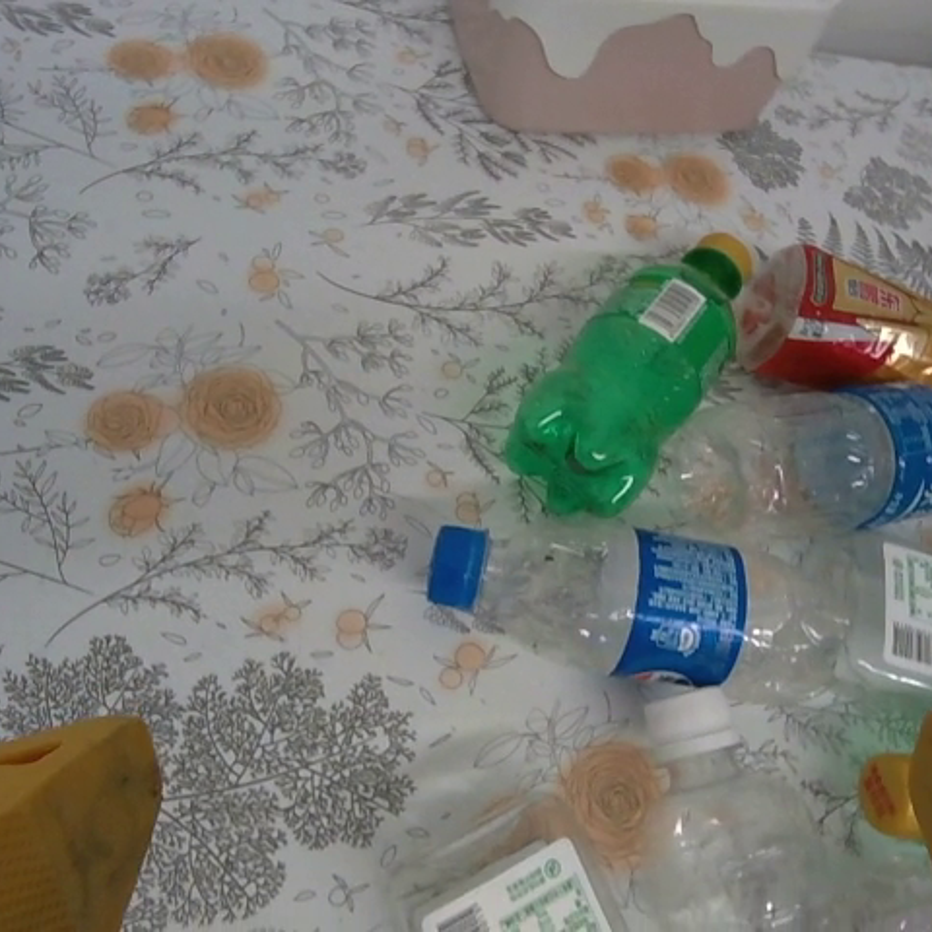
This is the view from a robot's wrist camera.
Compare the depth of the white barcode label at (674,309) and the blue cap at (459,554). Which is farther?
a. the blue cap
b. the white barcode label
b
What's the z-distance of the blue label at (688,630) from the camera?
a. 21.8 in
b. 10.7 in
b
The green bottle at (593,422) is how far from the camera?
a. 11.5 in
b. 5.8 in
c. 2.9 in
a
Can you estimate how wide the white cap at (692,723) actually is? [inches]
0.8 in
